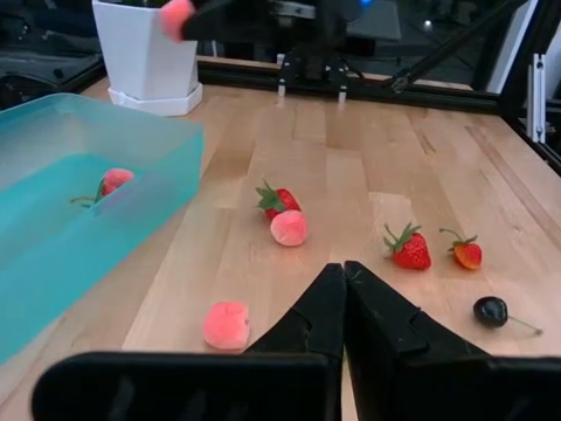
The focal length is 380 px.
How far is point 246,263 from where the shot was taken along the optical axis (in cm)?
32.6

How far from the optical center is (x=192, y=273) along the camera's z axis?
31.4 centimetres

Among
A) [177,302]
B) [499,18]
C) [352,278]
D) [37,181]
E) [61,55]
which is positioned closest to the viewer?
[352,278]

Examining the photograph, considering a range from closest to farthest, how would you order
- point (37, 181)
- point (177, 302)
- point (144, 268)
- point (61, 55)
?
point (177, 302)
point (144, 268)
point (37, 181)
point (61, 55)

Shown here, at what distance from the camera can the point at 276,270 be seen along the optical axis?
322 mm

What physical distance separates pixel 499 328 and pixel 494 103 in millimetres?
534

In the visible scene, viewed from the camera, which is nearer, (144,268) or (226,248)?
(144,268)

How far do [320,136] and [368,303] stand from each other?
0.490 meters

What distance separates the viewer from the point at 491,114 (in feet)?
2.225

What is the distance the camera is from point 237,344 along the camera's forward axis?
24.8cm

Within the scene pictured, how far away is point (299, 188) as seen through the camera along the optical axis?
42.8 cm

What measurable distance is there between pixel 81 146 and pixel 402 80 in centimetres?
52.1

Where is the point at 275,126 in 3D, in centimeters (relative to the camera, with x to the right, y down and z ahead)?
(-0.7, -12.3, 56.3)

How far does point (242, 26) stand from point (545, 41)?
0.539 meters

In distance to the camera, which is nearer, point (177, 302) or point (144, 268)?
point (177, 302)

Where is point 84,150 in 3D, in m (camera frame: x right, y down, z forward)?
(-0.217, -0.067, 0.437)

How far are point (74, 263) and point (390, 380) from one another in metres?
0.265

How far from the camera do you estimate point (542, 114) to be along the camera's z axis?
59.4 centimetres

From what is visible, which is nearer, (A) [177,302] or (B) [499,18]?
(A) [177,302]

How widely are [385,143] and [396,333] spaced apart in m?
0.513

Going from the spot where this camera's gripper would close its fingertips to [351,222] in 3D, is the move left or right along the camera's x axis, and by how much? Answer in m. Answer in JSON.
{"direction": "right", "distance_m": 0.054}

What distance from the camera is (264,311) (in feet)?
0.939

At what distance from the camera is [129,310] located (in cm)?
28.2

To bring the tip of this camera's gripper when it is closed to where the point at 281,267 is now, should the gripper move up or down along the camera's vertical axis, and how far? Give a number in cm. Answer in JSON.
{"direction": "down", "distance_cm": 2.8}

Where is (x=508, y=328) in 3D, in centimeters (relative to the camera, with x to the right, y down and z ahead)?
(18.0, 9.3, 28.2)

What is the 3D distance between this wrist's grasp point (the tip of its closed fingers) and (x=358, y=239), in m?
0.260

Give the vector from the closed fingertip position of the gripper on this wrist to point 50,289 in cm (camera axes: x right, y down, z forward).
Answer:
(-16.9, 3.2, 15.1)
